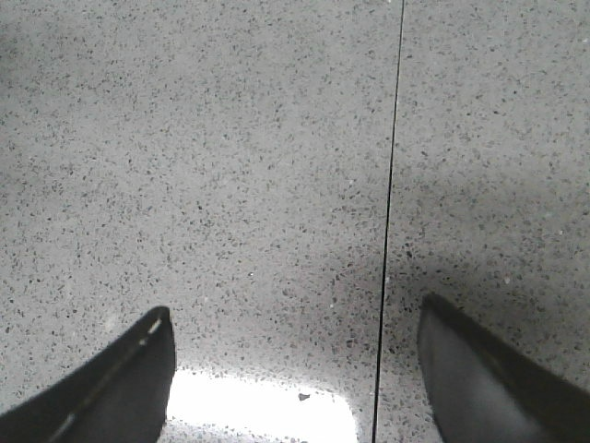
[INFO] d(the point at (x=275, y=157), the point at (x=297, y=240)) (millimeters): 57
[INFO] distance from camera to the point at (x=275, y=157) (millimeters): 294
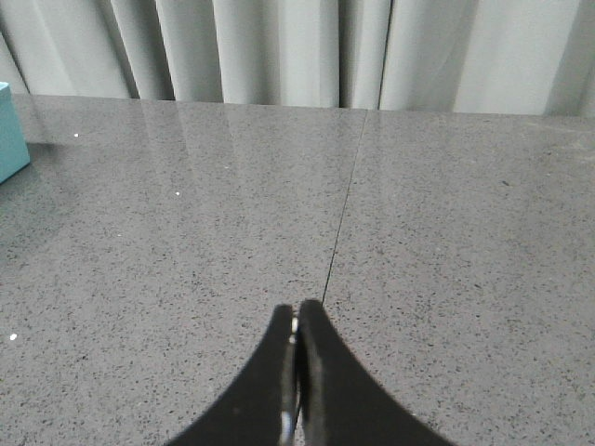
[INFO] d(the point at (x=417, y=297), the point at (x=548, y=429)) (millimeters): 125
[INFO] distance from camera to the point at (x=506, y=201) (millimeters): 478
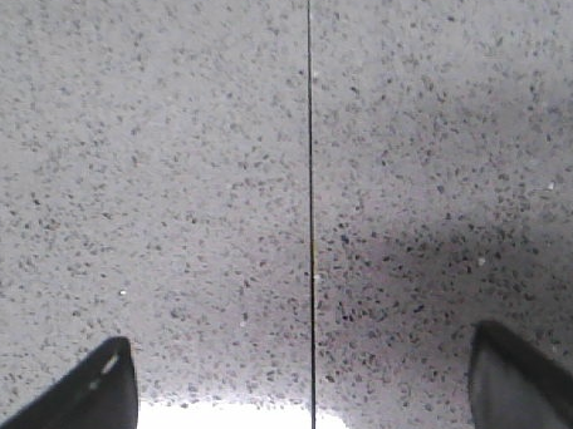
[INFO] d(the point at (x=426, y=409), the point at (x=205, y=397)) (millimeters): 87
[INFO] distance from camera to the point at (x=332, y=290) (millimeters): 250
